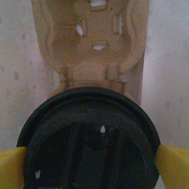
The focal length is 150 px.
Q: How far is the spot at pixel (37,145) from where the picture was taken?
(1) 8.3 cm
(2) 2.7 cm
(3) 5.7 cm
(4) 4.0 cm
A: 1
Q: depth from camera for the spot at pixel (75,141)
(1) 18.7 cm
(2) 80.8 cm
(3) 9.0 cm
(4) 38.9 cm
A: 3
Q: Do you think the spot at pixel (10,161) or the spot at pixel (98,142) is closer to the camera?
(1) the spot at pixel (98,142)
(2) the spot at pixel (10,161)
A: 2
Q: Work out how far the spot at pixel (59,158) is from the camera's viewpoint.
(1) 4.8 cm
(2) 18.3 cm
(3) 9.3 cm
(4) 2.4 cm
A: 3
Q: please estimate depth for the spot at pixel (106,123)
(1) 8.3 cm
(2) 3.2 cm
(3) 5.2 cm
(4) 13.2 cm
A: 1
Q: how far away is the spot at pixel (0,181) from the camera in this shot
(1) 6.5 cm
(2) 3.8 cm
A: 1
